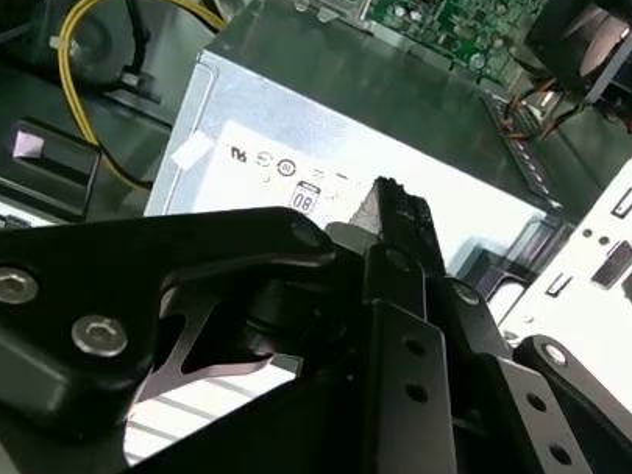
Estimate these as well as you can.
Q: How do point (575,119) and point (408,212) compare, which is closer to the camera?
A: point (408,212)
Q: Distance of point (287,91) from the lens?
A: around 207 millimetres
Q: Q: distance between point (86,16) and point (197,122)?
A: around 181 millimetres
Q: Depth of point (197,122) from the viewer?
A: around 214 millimetres
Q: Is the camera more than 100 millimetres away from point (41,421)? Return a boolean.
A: false
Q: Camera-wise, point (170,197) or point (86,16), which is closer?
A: point (170,197)
